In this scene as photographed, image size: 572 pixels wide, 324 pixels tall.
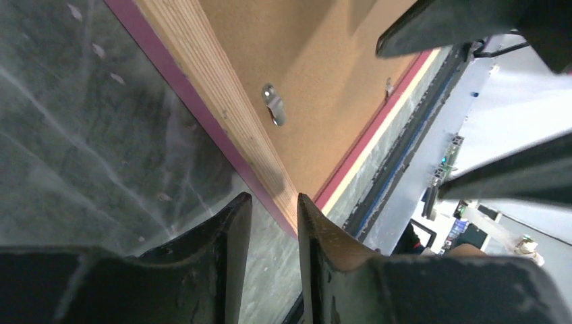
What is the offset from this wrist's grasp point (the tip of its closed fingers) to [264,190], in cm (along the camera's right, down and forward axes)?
(-0.5, -0.3, 0.5)

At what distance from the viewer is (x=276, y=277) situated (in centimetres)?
25.2

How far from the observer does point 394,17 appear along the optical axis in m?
0.201

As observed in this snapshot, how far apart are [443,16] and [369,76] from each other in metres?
0.070

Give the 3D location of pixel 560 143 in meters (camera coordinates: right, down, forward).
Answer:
(0.090, -0.007, 0.094)

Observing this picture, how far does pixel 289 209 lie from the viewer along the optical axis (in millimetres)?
185

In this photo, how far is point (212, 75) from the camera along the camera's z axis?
92 millimetres

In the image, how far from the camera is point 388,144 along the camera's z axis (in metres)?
0.352

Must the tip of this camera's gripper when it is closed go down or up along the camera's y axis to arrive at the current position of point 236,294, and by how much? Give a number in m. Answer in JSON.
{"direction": "down", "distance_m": 0.032}

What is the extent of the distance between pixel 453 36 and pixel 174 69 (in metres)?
0.141

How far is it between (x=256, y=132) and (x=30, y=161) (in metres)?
0.073

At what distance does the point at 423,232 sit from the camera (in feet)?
5.877

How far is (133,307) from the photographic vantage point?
4.3 cm

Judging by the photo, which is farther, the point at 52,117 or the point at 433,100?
the point at 433,100

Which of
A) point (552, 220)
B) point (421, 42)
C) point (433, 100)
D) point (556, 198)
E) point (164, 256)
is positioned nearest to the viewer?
point (164, 256)

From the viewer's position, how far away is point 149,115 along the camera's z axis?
0.102 meters

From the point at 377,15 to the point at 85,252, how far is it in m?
0.198

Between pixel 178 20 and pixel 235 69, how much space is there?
0.113 ft

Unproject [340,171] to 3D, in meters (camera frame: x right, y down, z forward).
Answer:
(0.043, 0.006, 0.227)

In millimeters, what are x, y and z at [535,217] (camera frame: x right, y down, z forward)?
(1904, 403, 2186)

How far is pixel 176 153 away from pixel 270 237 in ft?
0.377

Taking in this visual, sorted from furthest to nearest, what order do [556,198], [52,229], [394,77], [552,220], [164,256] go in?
[552,220] > [394,77] > [556,198] > [52,229] > [164,256]

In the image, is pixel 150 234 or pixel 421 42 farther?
pixel 421 42

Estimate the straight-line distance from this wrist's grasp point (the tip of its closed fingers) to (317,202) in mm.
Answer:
73

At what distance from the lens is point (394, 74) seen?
0.244 meters

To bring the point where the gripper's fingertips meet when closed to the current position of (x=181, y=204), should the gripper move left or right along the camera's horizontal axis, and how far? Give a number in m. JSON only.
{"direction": "left", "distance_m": 0.041}

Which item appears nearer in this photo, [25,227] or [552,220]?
[25,227]
